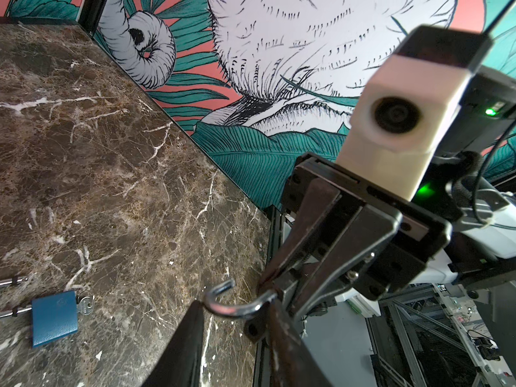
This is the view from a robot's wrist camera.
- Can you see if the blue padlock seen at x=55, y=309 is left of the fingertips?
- Yes
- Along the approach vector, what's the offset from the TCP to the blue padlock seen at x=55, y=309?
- 10.0 cm
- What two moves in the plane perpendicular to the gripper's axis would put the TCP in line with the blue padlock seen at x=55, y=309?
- Left 19.6 cm and down 13.6 cm
